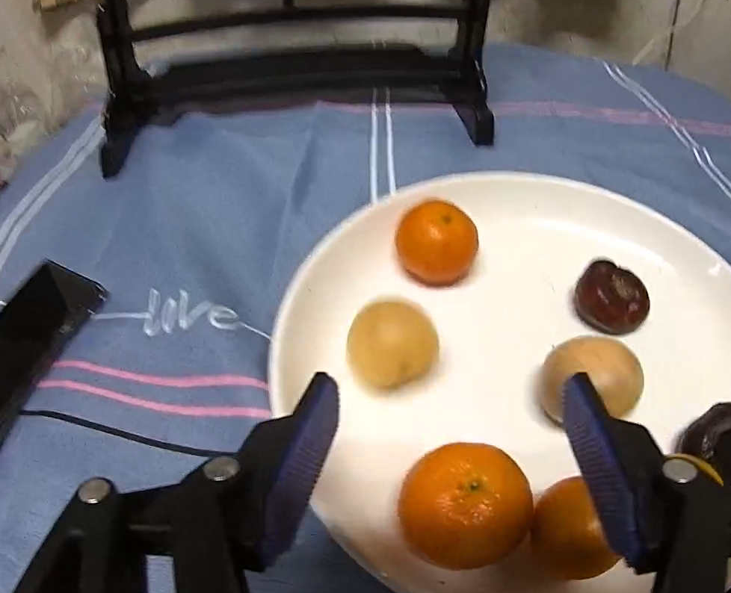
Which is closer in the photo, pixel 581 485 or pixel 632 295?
pixel 581 485

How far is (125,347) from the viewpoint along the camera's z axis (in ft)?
0.735

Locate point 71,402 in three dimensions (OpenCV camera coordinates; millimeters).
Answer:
(-155, 56, 198)

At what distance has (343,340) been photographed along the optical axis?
213 mm

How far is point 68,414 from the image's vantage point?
19.3 cm

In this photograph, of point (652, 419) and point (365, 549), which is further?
point (652, 419)

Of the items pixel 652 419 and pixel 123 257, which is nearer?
pixel 652 419

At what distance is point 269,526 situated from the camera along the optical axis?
0.225ft

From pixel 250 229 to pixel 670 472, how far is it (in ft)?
0.854

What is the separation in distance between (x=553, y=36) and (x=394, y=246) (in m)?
0.969

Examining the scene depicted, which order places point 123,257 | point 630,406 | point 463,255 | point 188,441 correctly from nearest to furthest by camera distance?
point 630,406 → point 188,441 → point 463,255 → point 123,257

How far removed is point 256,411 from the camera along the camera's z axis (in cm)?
18.7

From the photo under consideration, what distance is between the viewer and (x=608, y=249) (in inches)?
9.82

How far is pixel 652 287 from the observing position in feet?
0.754

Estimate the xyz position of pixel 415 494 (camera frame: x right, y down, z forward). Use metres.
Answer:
(0.014, 0.063, 0.135)

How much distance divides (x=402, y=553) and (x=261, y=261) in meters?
0.178

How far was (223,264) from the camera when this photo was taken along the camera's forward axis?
10.13 inches

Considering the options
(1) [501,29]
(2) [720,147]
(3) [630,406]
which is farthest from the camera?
(1) [501,29]

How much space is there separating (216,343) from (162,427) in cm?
4.8

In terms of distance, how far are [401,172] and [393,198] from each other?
100 mm

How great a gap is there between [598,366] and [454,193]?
0.445ft

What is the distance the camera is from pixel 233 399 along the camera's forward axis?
19.3 cm

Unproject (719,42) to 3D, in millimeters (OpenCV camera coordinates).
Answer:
(922, -683, 813)
